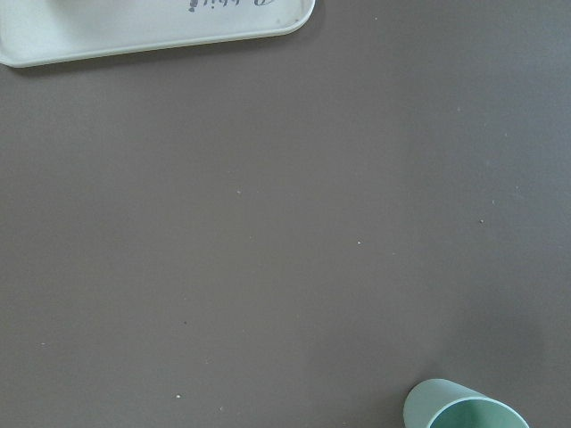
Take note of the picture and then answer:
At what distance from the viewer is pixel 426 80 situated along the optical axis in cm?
37.4

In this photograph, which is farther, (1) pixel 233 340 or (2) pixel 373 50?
(2) pixel 373 50

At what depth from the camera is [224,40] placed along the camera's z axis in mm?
376

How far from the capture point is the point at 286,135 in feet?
1.22

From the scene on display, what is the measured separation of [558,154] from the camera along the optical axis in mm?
365

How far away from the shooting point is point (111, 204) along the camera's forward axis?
0.37 m

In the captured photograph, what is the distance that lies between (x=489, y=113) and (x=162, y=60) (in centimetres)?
29.9

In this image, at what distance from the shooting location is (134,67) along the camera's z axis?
1.250 ft

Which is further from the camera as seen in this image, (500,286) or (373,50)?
(373,50)

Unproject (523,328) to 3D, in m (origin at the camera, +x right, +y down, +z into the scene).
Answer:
(0.200, 0.095, 0.349)

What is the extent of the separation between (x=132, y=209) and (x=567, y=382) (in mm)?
399

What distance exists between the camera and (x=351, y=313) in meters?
0.35

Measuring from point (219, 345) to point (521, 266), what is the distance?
267 millimetres

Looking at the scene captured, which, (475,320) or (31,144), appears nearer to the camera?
(475,320)

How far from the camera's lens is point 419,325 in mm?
351

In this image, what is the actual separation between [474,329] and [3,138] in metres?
0.45

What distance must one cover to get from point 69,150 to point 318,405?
0.31 metres

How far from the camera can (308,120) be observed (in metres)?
0.37

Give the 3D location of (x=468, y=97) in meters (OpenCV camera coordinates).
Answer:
(0.164, -0.107, 0.372)

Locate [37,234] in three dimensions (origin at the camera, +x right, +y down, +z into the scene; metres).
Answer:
(-0.219, 0.016, 0.366)

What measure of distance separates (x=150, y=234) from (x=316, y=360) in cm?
18.0
